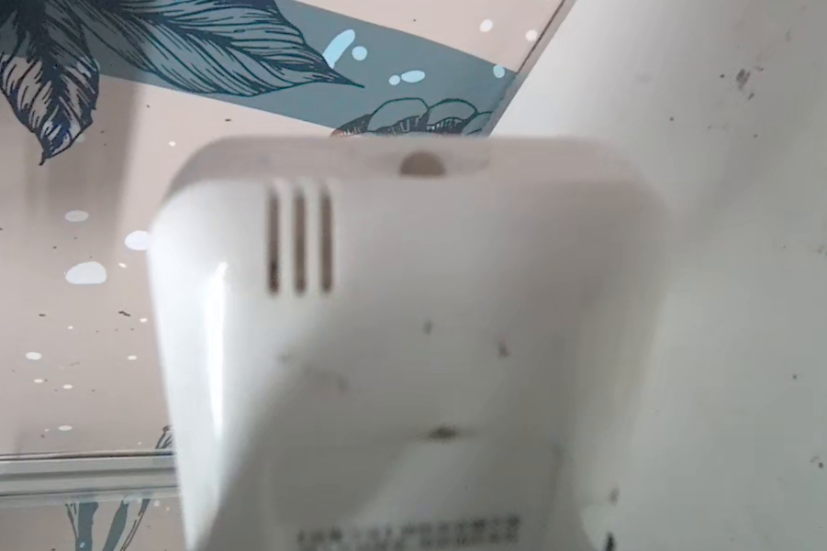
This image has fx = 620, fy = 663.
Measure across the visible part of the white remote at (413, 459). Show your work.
True size ~ 5.1 cm
Edge pixels: (175, 459), (622, 459)
Size in the image = 622 - 175 = 447 px
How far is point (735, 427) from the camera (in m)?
0.238
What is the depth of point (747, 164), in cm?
24.5
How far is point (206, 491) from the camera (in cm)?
6.8
